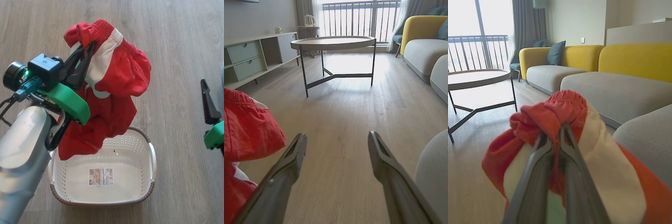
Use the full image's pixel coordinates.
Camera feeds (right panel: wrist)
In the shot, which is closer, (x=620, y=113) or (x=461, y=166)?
(x=461, y=166)

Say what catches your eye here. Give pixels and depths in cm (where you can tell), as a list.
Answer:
- round coffee table (462, 79)
- yellow-backed sofa (658, 62): 125.3 cm

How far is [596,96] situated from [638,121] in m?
0.66

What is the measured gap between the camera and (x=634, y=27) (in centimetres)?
167.1

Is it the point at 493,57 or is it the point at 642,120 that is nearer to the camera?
the point at 642,120

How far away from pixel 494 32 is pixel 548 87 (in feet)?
7.52

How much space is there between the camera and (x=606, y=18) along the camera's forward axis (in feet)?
6.55

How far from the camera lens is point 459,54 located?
3078 millimetres

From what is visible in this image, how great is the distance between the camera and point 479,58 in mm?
3296

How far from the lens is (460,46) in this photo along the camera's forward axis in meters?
3.04

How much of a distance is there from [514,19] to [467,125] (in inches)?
103.65

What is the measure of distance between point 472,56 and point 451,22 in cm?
69.7

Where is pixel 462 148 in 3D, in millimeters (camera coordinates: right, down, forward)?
(-722, 267, 1119)

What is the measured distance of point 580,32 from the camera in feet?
8.21

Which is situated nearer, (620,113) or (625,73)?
(620,113)

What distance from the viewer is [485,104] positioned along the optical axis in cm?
190.4

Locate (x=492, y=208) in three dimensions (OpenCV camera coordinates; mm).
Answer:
(-308, 438, 691)

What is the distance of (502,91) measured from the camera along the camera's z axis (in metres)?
2.40
